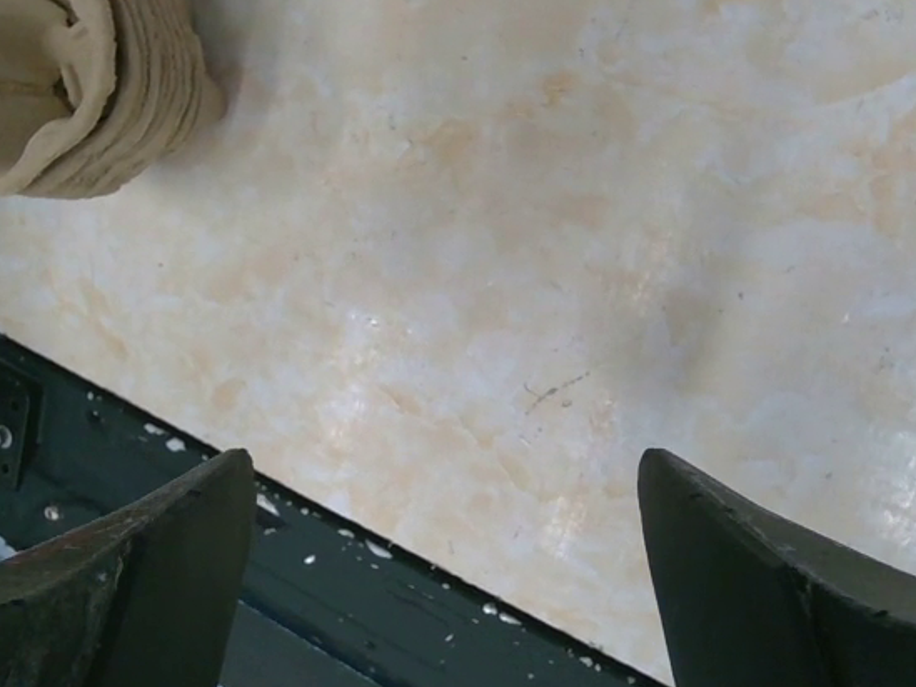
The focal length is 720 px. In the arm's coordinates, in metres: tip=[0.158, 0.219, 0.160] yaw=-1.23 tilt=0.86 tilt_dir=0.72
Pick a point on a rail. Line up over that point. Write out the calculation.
Rail: pixel (426, 611)
Spot straight below the gripper: (603, 386)
Offset right in the picture: about -0.081 m
Offset up in the picture: about -0.108 m
Picture right, in the arm's axes = (cos(yaw), sin(yaw)) = (cos(-1.23), sin(-1.23)) = (0.334, -0.942)
Picture up, in the arm's axes = (-sin(yaw), cos(yaw)) = (0.942, 0.334)
Move = offset right * picture right + offset up * picture up = -0.081 * (0.334, -0.942) + (-0.108) * (0.942, 0.334) = (-0.129, 0.040) m
New position = tip + move = (0.158, 0.219) + (-0.129, 0.040) = (0.029, 0.259) m
Length of the move = sqrt((-0.129)^2 + 0.040^2) = 0.135 m
Already lined up (within 0.02 m)? 0.135 >= 0.02, so no
